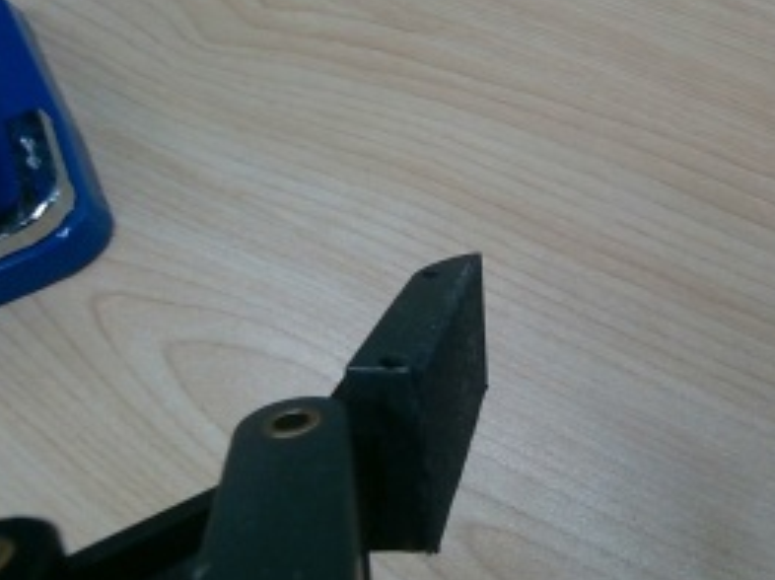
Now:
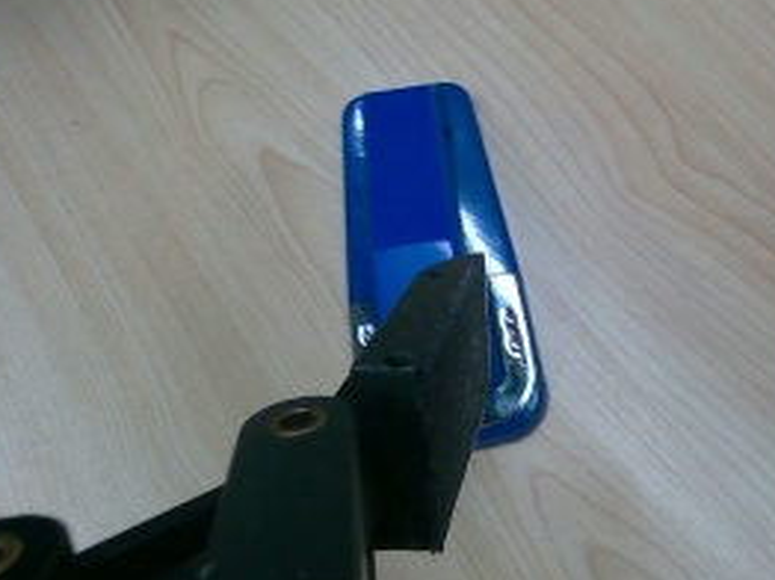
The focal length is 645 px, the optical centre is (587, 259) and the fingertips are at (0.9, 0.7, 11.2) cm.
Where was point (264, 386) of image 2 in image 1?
out of view
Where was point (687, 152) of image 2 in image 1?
out of view
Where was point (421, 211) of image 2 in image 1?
out of view
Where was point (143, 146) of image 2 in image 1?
out of view
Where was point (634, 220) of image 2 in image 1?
[212, 61]
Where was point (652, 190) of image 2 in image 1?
[231, 35]
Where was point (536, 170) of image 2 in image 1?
[100, 49]
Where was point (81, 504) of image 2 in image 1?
out of view
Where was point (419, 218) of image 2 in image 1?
out of view
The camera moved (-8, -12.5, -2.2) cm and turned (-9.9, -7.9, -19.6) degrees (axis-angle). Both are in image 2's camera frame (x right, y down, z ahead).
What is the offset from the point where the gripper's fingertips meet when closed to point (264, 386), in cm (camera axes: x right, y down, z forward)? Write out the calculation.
Match in image 1: out of view, so can't triangulate
Depth by eye ≈ 20.4 cm
Right of the camera = (x - centre x) · depth / focal length = (264 - 587) · 20.4 / 645 = -10.2 cm
Down from the camera = (y - centre y) · depth / focal length = (386 - 259) · 20.4 / 645 = 4.0 cm
From the fingertips = (right, down, depth) - fingertips = (-10.2, 4.0, 20.4) - (0.9, 0.7, 11.2) = (-11.1, 3.3, 9.2) cm
If I closed now, would that point be between the fingertips? no
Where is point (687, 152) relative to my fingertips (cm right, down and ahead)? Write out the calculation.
Match in image 1: out of view, so can't triangulate
Depth by eye ≈ 25.0 cm
Right of the camera = (x - centre x) · depth / focal length = (687 - 587) · 25.0 / 645 = 3.9 cm
Down from the camera = (y - centre y) · depth / focal length = (152 - 259) · 25.0 / 645 = -4.1 cm
From the fingertips = (right, down, depth) - fingertips = (3.9, -4.1, 25.0) - (0.9, 0.7, 11.2) = (3.0, -4.8, 13.8) cm
If I closed now, would that point be between the fingertips? no
